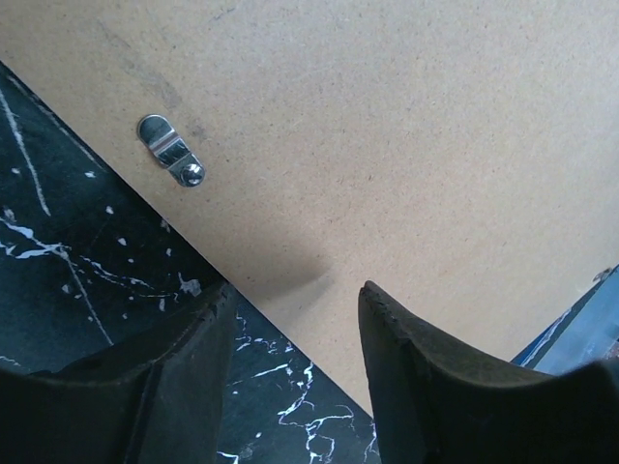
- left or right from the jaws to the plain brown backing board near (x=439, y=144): Right.
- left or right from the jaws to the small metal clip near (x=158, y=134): Left.
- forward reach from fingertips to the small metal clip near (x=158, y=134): 8 mm.
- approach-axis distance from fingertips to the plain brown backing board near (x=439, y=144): 52 mm.
